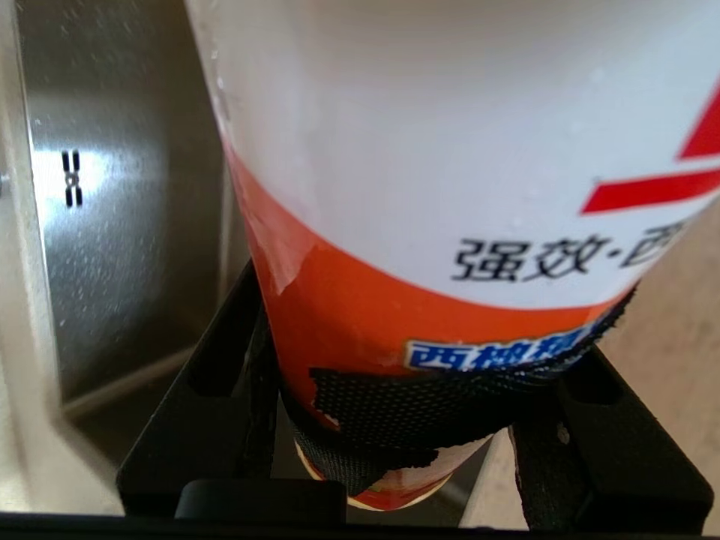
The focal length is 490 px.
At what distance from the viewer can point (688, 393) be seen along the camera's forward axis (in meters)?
0.180

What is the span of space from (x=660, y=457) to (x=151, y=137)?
491mm

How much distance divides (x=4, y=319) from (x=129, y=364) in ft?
0.431

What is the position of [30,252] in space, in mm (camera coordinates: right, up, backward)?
(-290, 16, -414)

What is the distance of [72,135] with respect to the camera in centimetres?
40.5

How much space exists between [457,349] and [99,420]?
1.768ft

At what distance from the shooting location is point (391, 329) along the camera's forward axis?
6.6 centimetres

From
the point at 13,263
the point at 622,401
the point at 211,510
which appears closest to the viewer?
the point at 211,510

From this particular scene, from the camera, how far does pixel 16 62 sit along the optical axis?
356mm

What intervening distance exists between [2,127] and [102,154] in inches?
3.07

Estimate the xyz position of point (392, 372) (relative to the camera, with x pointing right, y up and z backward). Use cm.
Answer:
(0.5, -1.5, -7.3)

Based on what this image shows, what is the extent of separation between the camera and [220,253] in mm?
600

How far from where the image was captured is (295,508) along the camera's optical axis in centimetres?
6.4

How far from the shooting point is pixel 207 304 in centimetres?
61.5

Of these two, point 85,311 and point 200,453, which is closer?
point 200,453

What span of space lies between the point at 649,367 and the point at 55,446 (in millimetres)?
550

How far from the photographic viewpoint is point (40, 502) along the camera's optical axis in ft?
1.893

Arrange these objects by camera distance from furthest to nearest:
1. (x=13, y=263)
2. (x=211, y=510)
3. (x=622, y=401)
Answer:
(x=13, y=263) → (x=622, y=401) → (x=211, y=510)

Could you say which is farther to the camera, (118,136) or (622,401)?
(118,136)

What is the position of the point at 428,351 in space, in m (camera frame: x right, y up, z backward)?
(0.009, -0.011, -0.068)

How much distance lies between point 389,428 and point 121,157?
45.0 centimetres

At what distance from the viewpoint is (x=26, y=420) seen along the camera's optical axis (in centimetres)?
52.7
